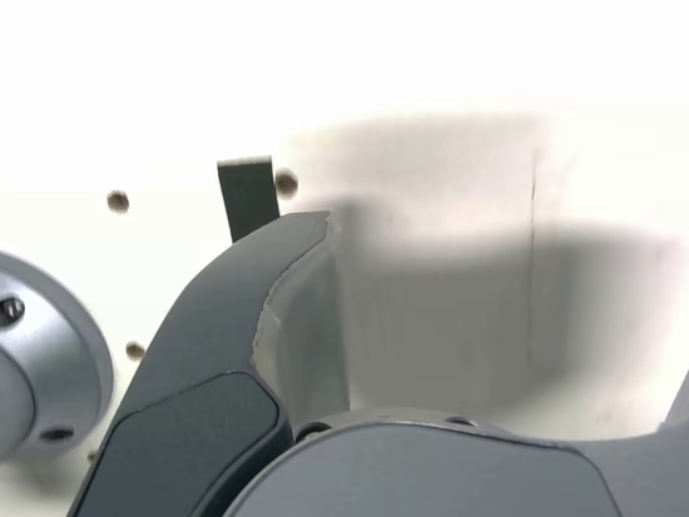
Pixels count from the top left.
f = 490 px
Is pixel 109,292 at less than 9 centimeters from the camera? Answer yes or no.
no
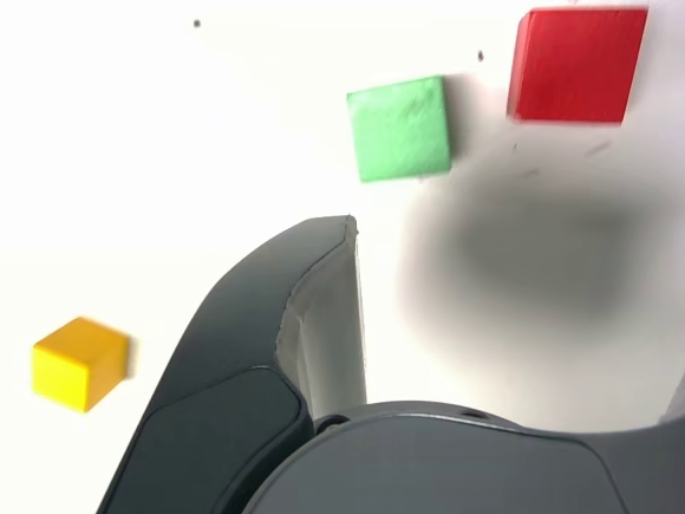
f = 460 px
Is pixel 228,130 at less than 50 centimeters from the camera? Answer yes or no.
yes
